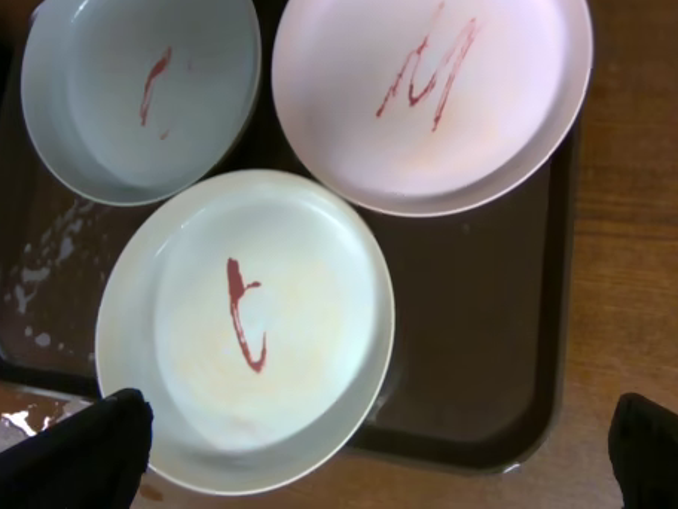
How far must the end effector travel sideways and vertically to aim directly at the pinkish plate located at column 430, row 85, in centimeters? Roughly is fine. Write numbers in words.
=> three centimetres right / three centimetres up
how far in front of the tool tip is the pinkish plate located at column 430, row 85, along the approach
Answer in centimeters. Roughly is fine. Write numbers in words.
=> twenty-four centimetres
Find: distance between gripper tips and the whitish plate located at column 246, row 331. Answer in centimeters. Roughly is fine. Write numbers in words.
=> twenty-two centimetres
